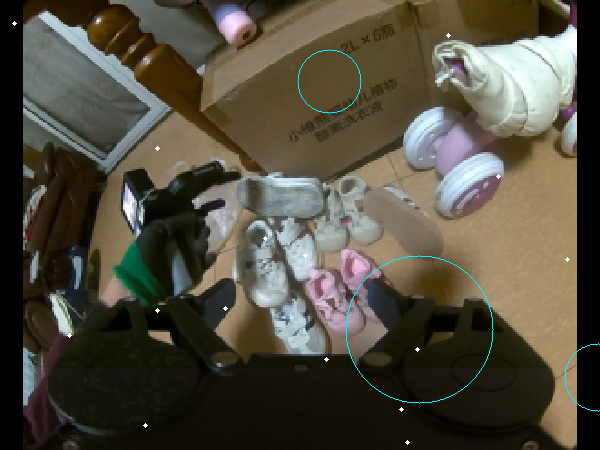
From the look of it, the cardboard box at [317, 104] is 15.0 inches from the camera.
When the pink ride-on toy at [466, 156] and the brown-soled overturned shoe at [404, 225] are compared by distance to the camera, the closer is the pink ride-on toy.
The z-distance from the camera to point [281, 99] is 14.0 inches.
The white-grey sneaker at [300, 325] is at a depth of 16.7 inches.
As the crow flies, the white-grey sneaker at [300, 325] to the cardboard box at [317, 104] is 14.7 inches.
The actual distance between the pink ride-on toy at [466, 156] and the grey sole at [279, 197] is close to 13.0 inches.
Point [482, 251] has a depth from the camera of 14.5 inches.
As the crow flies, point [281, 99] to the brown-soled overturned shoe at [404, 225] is 11.0 inches.
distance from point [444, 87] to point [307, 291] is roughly 16.6 inches
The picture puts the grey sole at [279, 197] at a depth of 18.6 inches.
